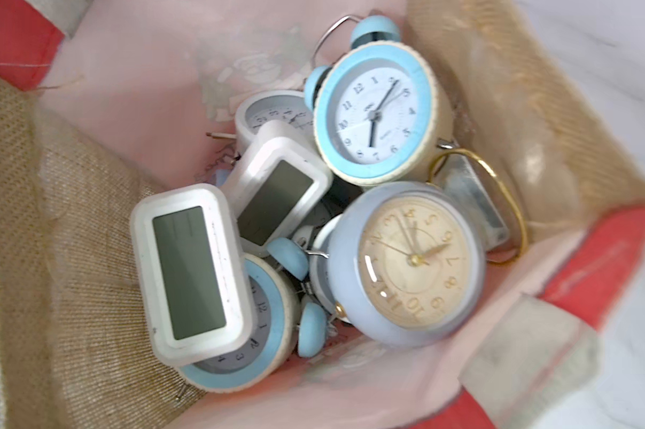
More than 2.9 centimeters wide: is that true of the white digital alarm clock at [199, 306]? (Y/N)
Y
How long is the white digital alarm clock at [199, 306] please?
8.7 centimeters
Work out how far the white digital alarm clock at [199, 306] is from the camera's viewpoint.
19.4 centimeters
